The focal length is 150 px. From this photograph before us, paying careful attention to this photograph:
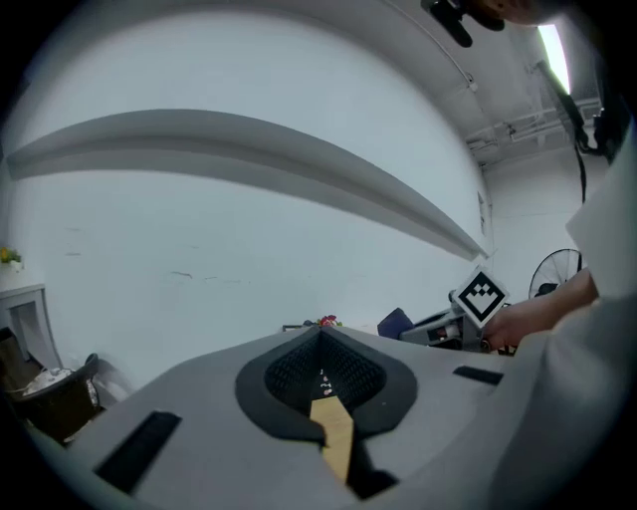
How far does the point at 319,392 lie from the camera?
31.2 centimetres

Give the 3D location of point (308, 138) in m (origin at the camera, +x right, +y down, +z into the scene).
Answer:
(-0.036, -0.372, 0.413)

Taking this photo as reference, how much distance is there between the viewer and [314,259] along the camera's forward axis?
58.2 centimetres

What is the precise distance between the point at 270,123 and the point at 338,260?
54.8 cm

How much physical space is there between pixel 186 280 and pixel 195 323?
0.152 metres

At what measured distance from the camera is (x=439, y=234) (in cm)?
99.9

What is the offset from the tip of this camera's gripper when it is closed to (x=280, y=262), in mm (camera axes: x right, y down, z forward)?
(-148, -25, 420)

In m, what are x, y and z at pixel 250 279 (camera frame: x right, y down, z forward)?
(-0.237, 0.085, 0.489)

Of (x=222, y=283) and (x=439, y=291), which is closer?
(x=222, y=283)

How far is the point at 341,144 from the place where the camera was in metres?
0.439

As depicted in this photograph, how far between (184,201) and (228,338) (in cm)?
49.8

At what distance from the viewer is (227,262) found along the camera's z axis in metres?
0.458

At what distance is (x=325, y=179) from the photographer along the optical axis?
59.3 cm

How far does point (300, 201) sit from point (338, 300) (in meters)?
0.437

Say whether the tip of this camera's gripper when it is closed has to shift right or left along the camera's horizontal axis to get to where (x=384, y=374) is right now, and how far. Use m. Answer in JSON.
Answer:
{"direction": "right", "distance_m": 0.021}

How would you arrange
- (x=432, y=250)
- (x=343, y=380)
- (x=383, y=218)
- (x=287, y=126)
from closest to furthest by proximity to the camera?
(x=343, y=380) < (x=287, y=126) < (x=383, y=218) < (x=432, y=250)

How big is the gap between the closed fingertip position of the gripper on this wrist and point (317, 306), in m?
0.506

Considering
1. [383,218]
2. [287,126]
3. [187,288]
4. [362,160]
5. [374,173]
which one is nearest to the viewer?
[287,126]

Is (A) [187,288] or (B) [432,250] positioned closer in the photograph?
(A) [187,288]

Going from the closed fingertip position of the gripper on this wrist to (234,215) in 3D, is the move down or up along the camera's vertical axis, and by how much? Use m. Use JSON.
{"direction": "up", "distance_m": 0.186}

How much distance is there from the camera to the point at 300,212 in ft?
1.820

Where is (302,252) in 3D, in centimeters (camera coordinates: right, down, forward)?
(-6.5, -0.8, 56.3)

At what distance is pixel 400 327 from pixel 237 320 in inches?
19.75

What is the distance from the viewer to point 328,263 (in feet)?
1.997

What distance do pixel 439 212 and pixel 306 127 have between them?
0.854 m

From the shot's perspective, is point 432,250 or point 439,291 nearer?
point 432,250

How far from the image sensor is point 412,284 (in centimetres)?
85.1
